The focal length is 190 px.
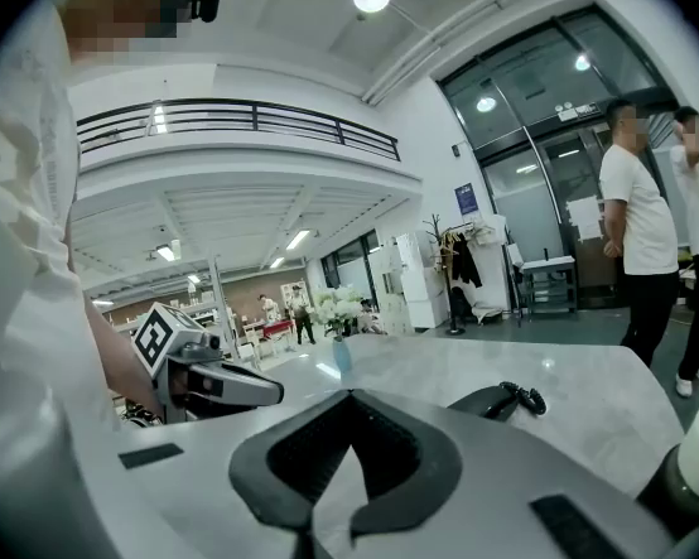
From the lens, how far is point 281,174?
1890 mm

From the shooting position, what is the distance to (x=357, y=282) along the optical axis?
4.181 metres

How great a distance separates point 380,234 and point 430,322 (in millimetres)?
1998

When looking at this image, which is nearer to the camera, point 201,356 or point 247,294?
point 201,356

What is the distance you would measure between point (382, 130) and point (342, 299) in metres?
3.917

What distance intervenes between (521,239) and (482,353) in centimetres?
284.2

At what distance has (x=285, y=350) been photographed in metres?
3.839

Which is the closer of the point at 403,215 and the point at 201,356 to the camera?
the point at 201,356

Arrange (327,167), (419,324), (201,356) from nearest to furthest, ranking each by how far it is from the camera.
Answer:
(201,356) < (327,167) < (419,324)

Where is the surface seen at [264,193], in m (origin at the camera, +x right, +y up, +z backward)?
(-1.189, 1.208, -2.451)

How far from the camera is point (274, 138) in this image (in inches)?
69.57

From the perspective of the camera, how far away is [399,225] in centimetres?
344.2

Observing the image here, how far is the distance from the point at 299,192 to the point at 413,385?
287.4 cm

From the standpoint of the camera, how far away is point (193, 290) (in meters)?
1.375

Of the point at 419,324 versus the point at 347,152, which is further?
the point at 419,324

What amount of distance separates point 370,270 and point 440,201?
1.923m

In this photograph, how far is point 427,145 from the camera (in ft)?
8.931

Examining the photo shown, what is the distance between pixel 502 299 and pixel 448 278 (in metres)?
0.884

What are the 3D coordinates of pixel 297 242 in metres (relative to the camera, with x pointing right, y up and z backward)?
(-1.065, 0.749, -3.804)

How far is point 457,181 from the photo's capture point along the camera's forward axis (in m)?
2.514

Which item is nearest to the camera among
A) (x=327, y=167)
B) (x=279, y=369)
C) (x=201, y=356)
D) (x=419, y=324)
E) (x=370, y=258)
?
(x=201, y=356)

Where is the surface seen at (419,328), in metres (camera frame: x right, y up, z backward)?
(1.167, -0.816, -2.998)

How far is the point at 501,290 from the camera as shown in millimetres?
2307
